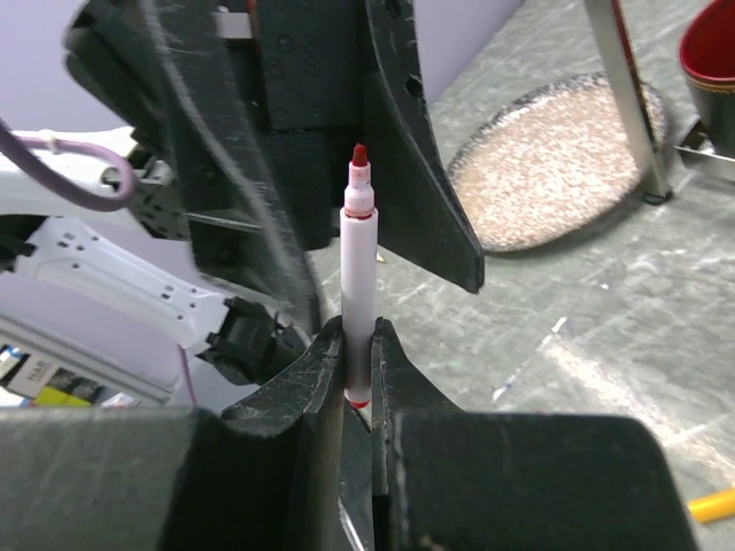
lens-to-point at 502,354 distance	43.6 centimetres
lens-to-point at 325,463 distance	7.0 centimetres
lens-to-point at 289,398 distance	8.2 centimetres
lens-to-point at 126,46 distance	20.6 centimetres
lens-to-point at 276,149 distance	17.2 centimetres
lens-to-point at 710,248 distance	36.6 centimetres
the point at 126,46 to the point at 325,463 straight line	21.9 centimetres
depth of the point at 216,389	74.6 centimetres
